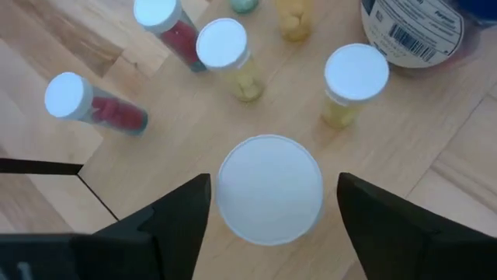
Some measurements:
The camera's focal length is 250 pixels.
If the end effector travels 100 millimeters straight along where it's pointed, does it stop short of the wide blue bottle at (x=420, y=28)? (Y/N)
N
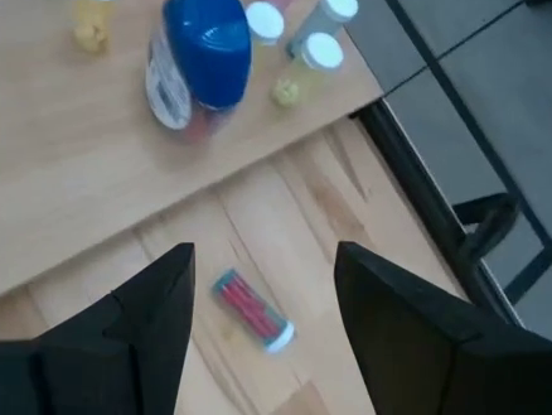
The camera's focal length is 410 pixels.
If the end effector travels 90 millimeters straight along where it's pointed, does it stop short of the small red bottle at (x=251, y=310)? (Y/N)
Y
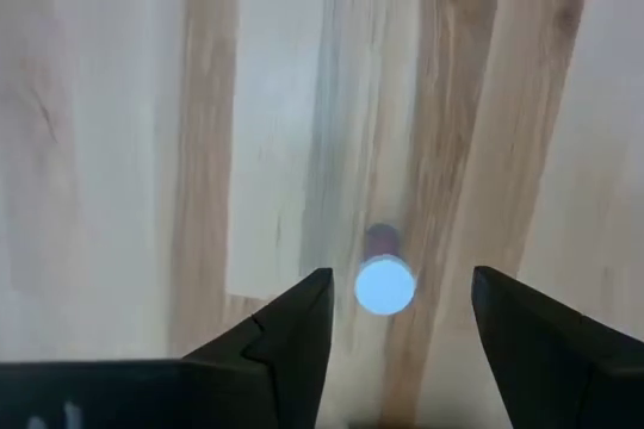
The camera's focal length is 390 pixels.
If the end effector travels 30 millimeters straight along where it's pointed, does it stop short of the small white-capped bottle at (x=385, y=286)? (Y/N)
Y
